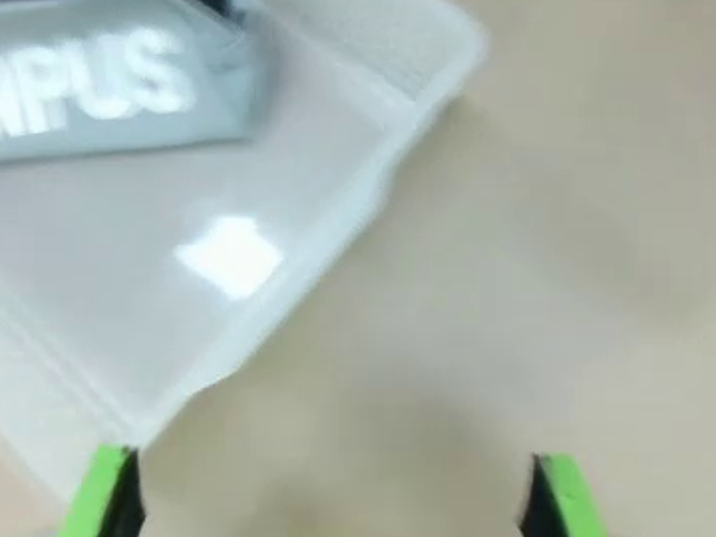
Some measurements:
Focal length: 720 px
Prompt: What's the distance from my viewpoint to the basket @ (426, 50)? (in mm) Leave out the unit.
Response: 260

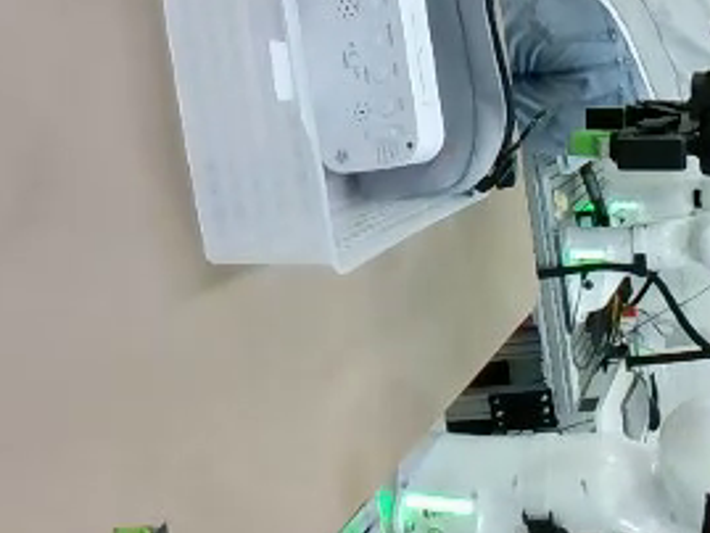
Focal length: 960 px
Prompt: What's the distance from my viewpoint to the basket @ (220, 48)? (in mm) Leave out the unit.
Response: 440

